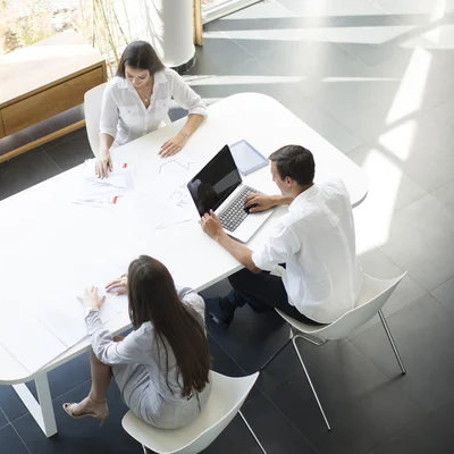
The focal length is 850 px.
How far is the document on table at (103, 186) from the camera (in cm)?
414.5
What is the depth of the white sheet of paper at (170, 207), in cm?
402.0
